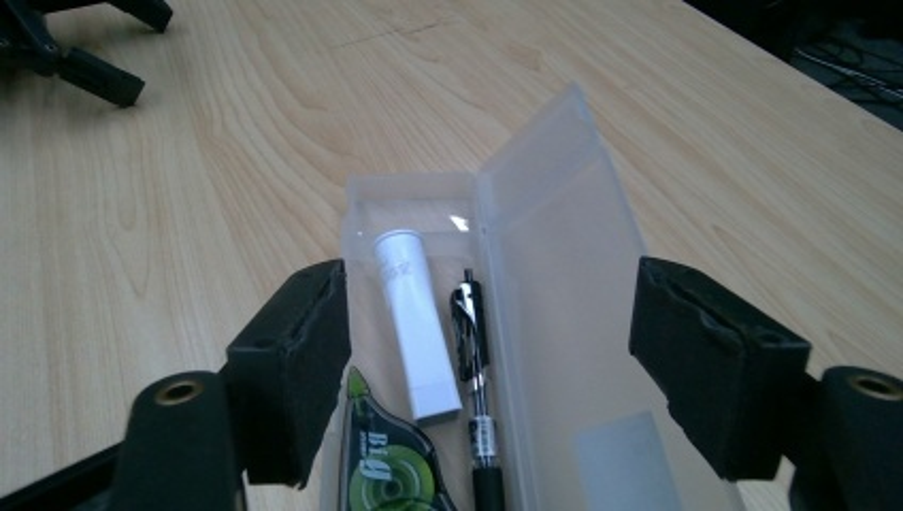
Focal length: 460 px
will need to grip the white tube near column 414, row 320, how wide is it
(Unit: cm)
1.8 cm.
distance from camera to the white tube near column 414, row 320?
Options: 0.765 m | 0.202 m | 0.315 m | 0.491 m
0.202 m
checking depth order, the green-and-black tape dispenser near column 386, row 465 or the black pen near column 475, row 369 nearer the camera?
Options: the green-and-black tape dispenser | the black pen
the green-and-black tape dispenser
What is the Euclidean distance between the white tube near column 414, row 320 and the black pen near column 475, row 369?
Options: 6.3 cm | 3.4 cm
3.4 cm
